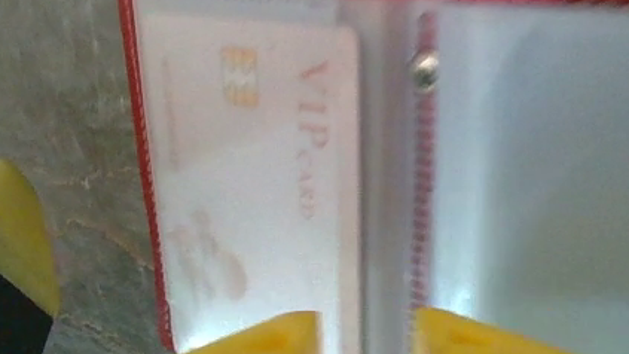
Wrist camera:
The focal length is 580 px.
Q: which way to nudge the arm for the card holder near (497, 82), left or right
A: right
Q: Give the vertical distance between the gripper's pointing direction and the pale credit card near (253, 131) in the hand-mounted camera view.
A: You need 0.020m up.
Q: Give the horizontal offset in the image from the fingertips to the pale credit card near (253, 131).
A: 0.022m to the left, approximately.
Q: Robot, how far forward along the gripper's pointing direction is the card holder near (497, 82) from your fingertips?
A: 0.018m along the approach axis.
